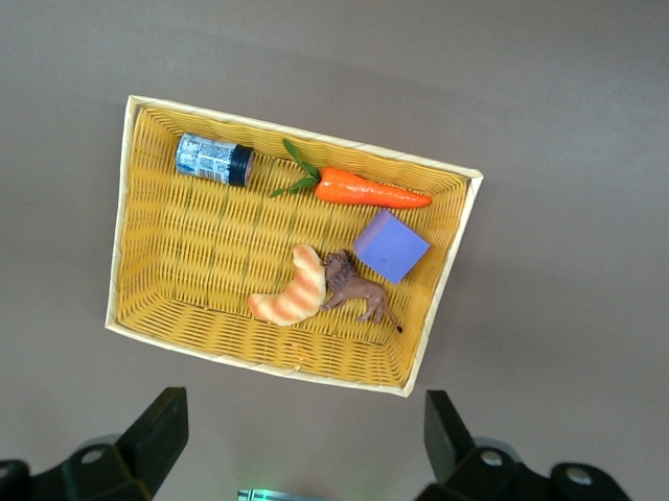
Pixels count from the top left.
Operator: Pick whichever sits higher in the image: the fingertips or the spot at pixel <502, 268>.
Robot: The spot at pixel <502, 268>.
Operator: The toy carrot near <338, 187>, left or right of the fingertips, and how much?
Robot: Right by 1.5 cm.
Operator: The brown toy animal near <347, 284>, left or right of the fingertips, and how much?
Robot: Right by 2.7 cm.
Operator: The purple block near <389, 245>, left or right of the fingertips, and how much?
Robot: Right by 7.3 cm.
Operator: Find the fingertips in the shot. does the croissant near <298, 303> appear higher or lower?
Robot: Higher.
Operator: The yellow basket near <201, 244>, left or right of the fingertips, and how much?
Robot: Left by 16.2 cm.
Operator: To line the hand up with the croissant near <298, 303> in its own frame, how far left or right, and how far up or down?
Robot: Left by 3.4 cm and down by 4.4 cm.
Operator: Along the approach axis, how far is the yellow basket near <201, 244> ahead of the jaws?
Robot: 36.6 cm.
